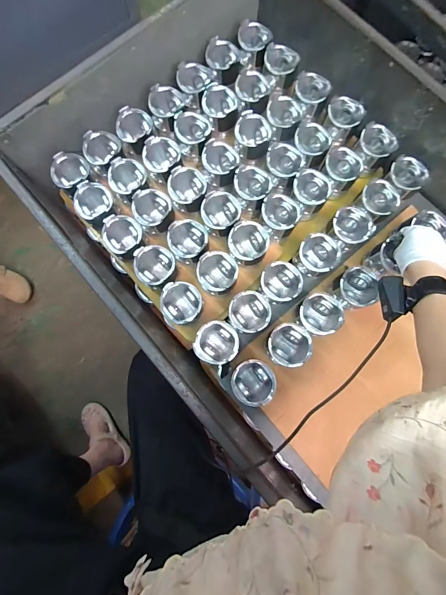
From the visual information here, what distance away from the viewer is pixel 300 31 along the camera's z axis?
2.169ft

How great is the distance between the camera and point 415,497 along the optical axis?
0.781 ft

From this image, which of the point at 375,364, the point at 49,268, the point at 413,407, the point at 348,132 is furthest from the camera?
the point at 49,268

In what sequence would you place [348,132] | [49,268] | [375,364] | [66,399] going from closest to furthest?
[375,364], [348,132], [66,399], [49,268]

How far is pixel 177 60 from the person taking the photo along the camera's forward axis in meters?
0.647

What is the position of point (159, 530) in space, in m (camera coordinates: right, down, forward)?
(-0.105, 0.383, 0.465)

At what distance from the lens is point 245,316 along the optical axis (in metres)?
0.625

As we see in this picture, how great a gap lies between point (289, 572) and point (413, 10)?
94.8cm

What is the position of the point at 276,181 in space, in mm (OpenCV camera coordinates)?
(121, -260, 633)

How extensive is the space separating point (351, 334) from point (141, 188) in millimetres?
538

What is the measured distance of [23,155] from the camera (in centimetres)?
59.2

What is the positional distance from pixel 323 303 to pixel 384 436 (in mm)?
325

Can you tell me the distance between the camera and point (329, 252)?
59.9 cm

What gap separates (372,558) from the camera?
197 millimetres

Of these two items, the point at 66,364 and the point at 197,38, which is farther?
the point at 66,364

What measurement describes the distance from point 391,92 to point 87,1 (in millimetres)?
1123

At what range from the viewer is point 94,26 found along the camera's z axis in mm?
1075

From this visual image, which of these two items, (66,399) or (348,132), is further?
(66,399)

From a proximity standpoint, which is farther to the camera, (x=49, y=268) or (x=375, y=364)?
(x=49, y=268)

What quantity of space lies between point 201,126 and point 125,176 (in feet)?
0.690

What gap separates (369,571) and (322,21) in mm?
885

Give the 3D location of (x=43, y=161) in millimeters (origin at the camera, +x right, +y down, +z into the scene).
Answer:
(-400, -302, 630)

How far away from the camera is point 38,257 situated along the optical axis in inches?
45.96
